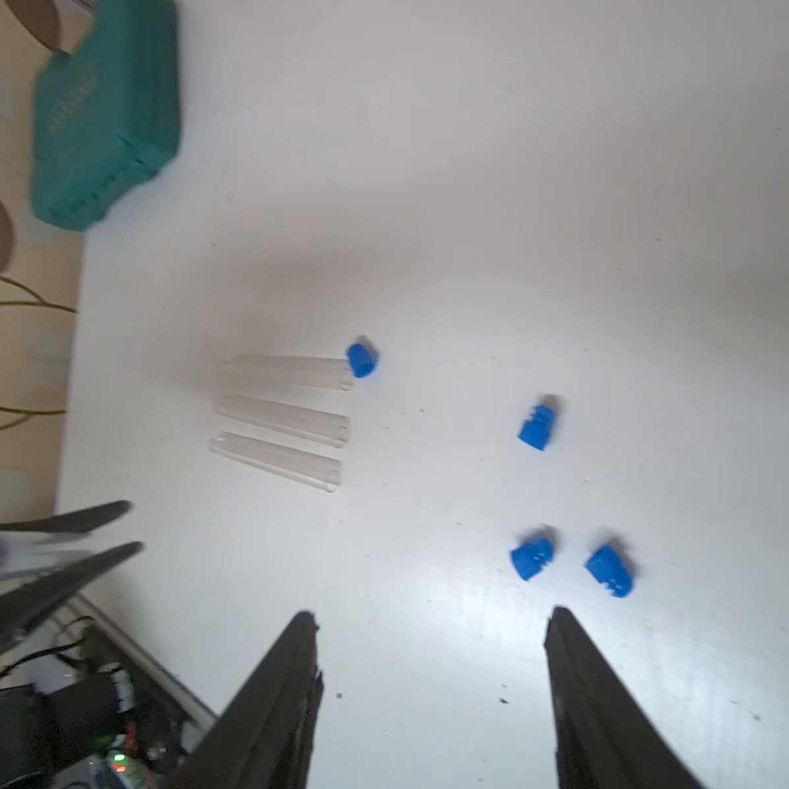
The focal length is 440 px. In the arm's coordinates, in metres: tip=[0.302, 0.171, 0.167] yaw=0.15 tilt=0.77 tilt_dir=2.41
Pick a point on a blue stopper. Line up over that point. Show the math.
Blue stopper: pixel (605, 565)
Spot straight below the gripper: (586, 522)
Offset right in the image: about 0.011 m
Offset up in the image: about -0.017 m
Image right, in the arm's axes = (cos(yaw), sin(yaw)) = (cos(0.15), sin(0.15)) = (0.989, 0.149)
Image up, in the arm's axes = (-sin(yaw), cos(yaw)) = (-0.149, 0.989)
Move = offset right * image right + offset up * image up = 0.011 * (0.989, 0.149) + (-0.017) * (-0.149, 0.989) = (0.013, -0.015) m
Target = tip + move = (0.302, 0.171) + (0.013, -0.015) = (0.315, 0.156) m
Length of the move = sqrt(0.013^2 + (-0.015)^2) = 0.01985 m
Lined up to begin with (within 0.02 m)? 0.01985 < 0.02, so yes
